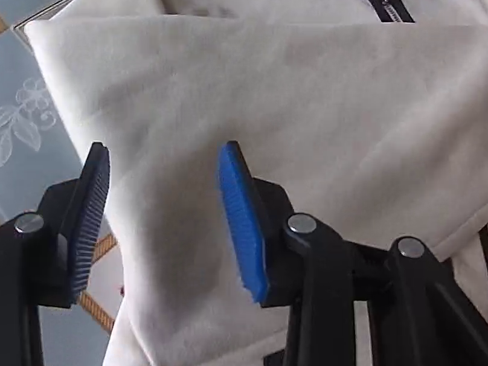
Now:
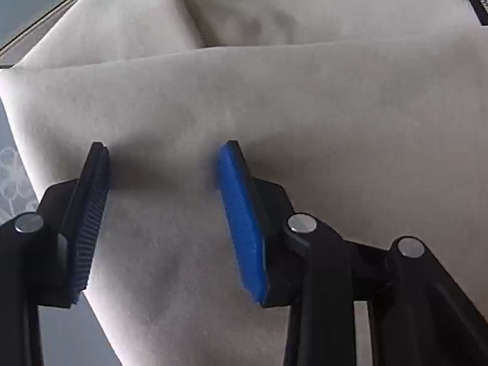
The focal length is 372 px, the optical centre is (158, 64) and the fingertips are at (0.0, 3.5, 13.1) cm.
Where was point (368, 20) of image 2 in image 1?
[289, 17]
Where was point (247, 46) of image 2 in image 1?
[197, 19]
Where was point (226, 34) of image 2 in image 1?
[185, 14]
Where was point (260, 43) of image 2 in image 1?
[211, 17]
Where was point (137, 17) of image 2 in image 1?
[128, 0]
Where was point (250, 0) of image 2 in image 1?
out of view
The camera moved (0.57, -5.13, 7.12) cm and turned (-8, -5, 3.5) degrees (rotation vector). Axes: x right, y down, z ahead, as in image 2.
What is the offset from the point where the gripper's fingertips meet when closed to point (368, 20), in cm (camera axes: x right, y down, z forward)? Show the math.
In image 1: (289, 17)
Lens distortion: noticeable, but triangulation still works here
Without the rotation = (289, 17) rotated by (8, 5, -3.5) degrees = (326, -49)
Shift in y = -49 − 20 = -69 px
Pixels from centre = -49 − 64 = -113 px
Depth = (focal length × move down − pixels from centre × move ahead) ÷ shift = (372 × (-5.13) − (-113) × 7.12) ÷ (-69) = (-1908.36 − (-804.56)) ÷ (-69) = -1103.8 ÷ (-69) = 16.0 cm
Right of the camera ≈ 10.3 cm
Down from the camera ≈ -2.1 cm
From the fingertips = (right, down, depth) − fingertips = (10.3, -2.1, 16.0) − (0.0, 3.5, 13.1) = (10.3, -5.6, 2.9) cm
Would closing now pinch that exact spot? no
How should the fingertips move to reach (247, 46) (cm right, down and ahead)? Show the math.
In image 1: (197, 19)
Lens distortion: small
Without the rotation = (197, 19) rotated by (8, 5, -3.5) degrees = (227, -39)
Shift in y = -39 − 46 = -85 px
Pixels from centre = -39 − 64 = -103 px
Depth = (focal length × move down − pixels from centre × move ahead) ÷ shift = (372 × (-5.13) − (-103) × 7.12) ÷ (-85) = (-1908.36 − (-733.36)) ÷ (-85) = -1175 ÷ (-85) = 13.8 cm
Right of the camera = (x − centre x) × depth ÷ focal length = (247 − 158) × 13.8 ÷ 372 = 3.3 cm
Down from the camera = (y − centre y) × depth ÷ focal length = (46 − 64) × 13.8 ÷ 372 = -0.7 cm
From the fingertips = (right, down, depth) − fingertips = (3.3, -0.7, 13.8) − (0.0, 3.5, 13.1) = (3.3, -4.2, 0.7) cm
Would closing now pinch that exact spot? no
